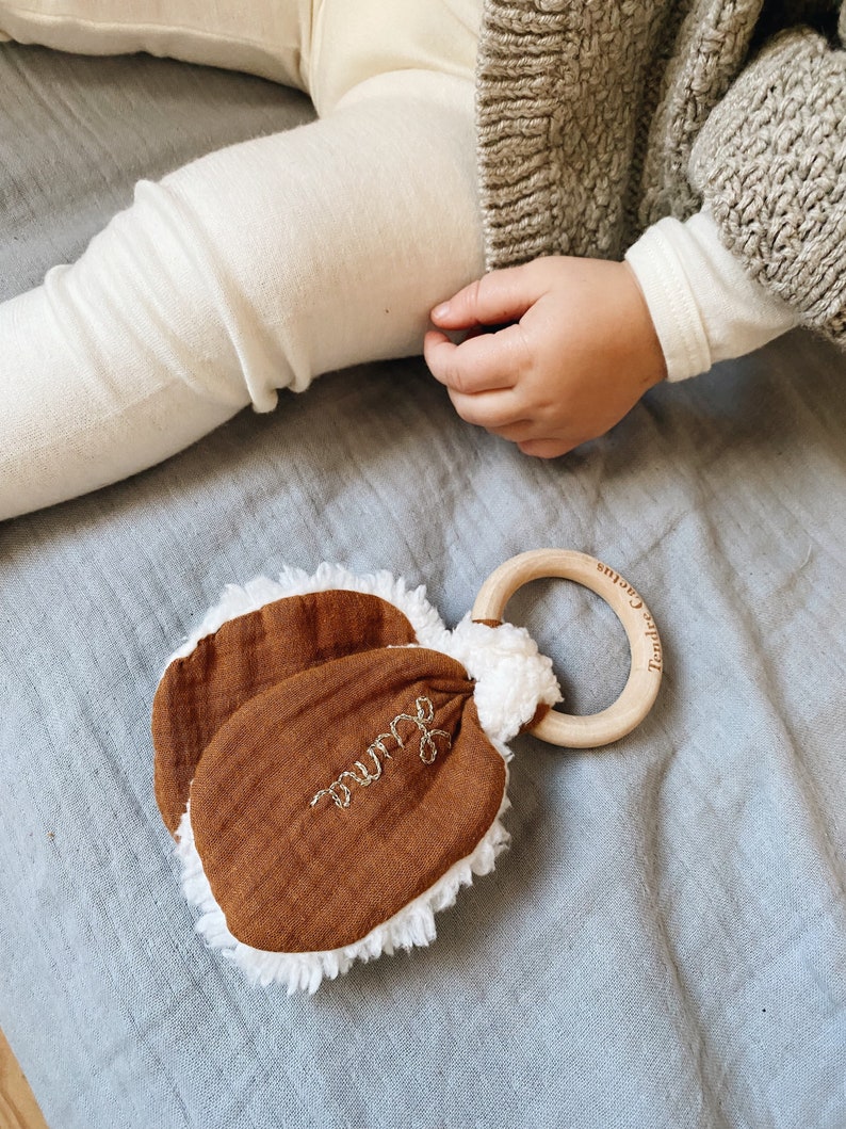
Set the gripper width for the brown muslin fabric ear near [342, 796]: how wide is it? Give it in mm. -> The brown muslin fabric ear near [342, 796]: about 83mm.
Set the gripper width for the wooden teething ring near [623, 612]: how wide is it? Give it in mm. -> The wooden teething ring near [623, 612]: about 74mm.
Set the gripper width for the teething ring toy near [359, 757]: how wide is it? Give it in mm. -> The teething ring toy near [359, 757]: about 127mm.
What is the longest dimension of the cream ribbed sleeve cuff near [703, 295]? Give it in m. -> Best guess, 0.057m.
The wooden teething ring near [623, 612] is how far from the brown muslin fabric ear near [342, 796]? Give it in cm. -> About 12.8cm.
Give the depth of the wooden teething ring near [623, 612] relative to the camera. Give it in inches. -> Its depth is about 15.0in.
